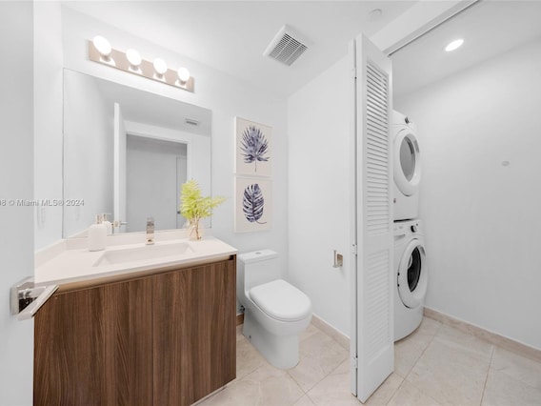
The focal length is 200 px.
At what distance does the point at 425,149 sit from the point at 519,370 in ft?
6.01

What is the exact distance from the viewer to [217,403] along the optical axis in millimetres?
1166

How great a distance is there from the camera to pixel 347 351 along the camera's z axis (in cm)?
161

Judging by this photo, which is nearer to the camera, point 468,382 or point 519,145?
point 468,382

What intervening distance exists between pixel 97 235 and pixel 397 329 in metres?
2.29

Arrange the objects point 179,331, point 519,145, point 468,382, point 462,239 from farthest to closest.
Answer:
point 462,239, point 519,145, point 468,382, point 179,331

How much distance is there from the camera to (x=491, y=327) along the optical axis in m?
1.68

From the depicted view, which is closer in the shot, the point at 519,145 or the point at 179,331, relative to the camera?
the point at 179,331

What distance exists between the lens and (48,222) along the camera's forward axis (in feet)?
3.45

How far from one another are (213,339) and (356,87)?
169 centimetres

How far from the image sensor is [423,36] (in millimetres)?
1281

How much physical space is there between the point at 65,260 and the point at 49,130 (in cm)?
73

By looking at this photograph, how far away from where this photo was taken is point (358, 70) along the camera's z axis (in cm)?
114

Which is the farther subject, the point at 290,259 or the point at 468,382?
the point at 290,259

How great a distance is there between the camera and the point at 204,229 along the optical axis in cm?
165

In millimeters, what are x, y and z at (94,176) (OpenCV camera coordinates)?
(-1182, -176, 1307)

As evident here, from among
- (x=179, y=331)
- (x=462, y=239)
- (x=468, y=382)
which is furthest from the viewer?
(x=462, y=239)

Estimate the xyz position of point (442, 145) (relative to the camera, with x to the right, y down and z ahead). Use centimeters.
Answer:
(167, -56, 197)

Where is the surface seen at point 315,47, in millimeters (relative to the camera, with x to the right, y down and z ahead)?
(351, -1223, 1564)

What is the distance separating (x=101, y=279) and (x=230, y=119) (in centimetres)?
156

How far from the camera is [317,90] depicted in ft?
6.27

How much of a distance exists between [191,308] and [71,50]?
179 centimetres

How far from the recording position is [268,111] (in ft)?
6.98
